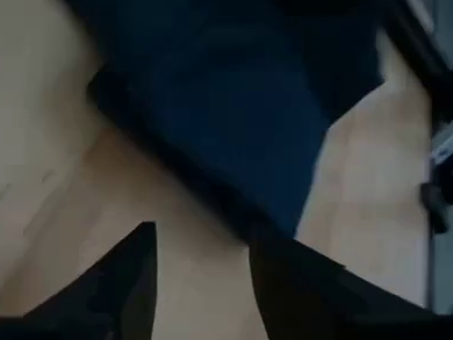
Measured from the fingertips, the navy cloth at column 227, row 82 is 12 cm away.
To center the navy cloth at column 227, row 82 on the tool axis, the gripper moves 2 cm right and 3 cm up.
